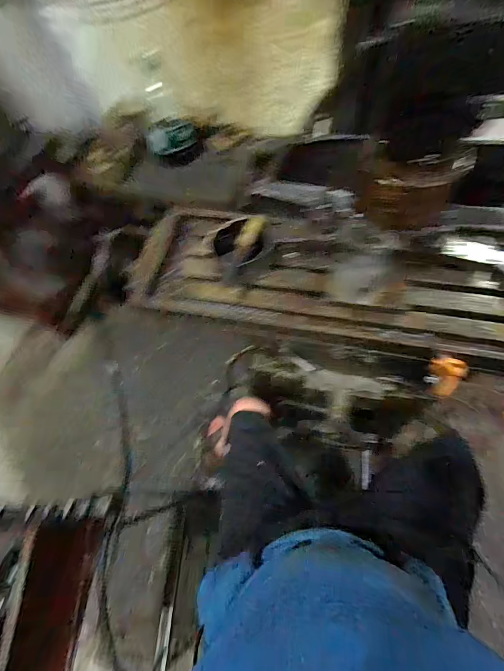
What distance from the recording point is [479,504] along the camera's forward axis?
0.580m

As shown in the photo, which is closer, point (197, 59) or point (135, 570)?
point (135, 570)

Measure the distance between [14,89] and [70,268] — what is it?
2.826ft

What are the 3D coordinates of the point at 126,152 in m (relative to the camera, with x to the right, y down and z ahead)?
(-0.539, -0.791, 1.398)

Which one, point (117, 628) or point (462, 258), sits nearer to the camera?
point (462, 258)

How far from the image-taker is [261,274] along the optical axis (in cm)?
57.3

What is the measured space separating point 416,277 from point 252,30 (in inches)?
54.60

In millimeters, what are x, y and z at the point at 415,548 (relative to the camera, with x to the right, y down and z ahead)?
(279, 365, 554)

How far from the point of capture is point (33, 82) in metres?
1.503

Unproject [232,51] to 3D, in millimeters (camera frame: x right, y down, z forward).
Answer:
(-82, -1185, 1349)

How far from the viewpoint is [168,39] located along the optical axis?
1260 millimetres

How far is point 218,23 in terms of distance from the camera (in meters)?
1.284

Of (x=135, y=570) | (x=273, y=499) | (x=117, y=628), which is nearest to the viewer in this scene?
(x=273, y=499)

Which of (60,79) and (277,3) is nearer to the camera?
(277,3)

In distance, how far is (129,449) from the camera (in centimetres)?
134.3

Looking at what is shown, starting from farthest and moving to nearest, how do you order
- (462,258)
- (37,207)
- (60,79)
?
(60,79)
(37,207)
(462,258)

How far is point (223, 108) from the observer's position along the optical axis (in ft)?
4.861

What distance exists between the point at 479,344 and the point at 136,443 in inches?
48.53

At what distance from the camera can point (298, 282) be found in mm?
567

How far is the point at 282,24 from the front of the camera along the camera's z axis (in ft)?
4.230

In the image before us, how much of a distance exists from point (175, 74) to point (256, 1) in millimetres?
406

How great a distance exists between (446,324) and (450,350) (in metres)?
0.044

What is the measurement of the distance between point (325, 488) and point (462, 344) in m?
0.361
